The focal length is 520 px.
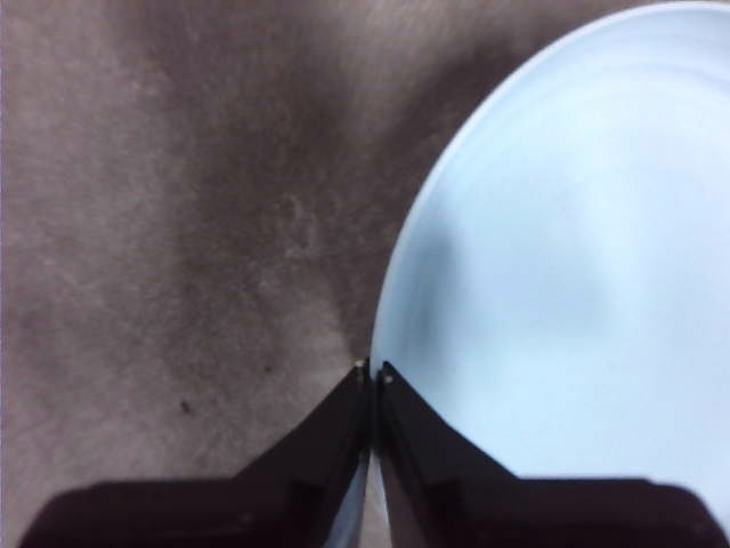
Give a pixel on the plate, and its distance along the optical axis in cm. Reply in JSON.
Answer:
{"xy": [570, 284], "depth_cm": 17.0}

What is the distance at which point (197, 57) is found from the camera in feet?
0.62

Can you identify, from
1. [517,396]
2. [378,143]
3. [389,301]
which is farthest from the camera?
[378,143]

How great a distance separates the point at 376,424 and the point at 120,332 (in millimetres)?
108

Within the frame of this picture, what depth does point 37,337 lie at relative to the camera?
177 millimetres

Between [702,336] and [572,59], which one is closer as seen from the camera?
[572,59]

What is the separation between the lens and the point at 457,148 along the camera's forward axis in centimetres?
14.8

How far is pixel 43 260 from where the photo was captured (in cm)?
17.8

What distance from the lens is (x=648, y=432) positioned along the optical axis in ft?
0.59

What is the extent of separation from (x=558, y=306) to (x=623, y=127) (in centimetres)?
6.0

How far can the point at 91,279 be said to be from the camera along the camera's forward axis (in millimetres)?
179

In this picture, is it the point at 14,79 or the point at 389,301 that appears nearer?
the point at 389,301

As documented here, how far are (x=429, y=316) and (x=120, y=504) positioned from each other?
11.1cm

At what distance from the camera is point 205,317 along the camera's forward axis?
0.18 metres

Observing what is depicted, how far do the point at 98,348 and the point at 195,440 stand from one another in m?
0.05

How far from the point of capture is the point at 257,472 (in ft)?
0.26

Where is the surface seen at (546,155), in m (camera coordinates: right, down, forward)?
(0.053, -0.036, 0.159)

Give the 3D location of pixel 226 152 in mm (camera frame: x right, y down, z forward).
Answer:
(-53, -44, 186)
